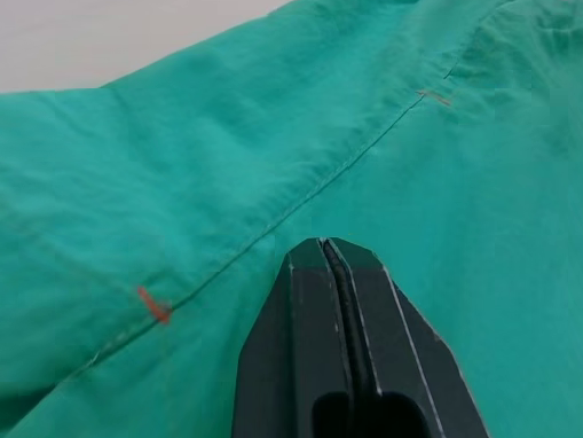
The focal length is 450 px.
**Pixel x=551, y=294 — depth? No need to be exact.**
12 centimetres.

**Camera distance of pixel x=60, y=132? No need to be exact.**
10 centimetres.

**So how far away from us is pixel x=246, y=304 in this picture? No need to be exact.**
9 centimetres.

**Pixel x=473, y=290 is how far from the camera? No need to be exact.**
11 centimetres.

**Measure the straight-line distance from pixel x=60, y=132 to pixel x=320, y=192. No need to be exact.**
6 centimetres.

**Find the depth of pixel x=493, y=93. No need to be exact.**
14 centimetres.

